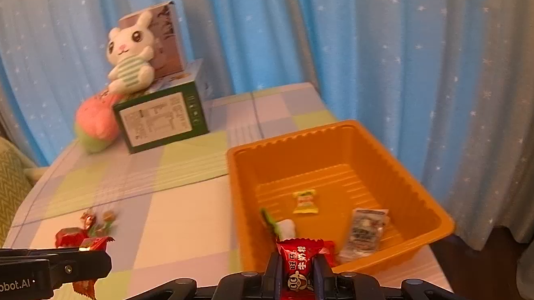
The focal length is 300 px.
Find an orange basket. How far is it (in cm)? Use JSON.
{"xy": [339, 160], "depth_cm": 49.8}
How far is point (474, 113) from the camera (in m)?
0.900
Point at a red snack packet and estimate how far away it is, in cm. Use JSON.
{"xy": [298, 251], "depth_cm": 14.1}
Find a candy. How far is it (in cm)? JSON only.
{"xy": [305, 205], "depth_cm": 41.8}
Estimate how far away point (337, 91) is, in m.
0.932
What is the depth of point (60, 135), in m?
1.123
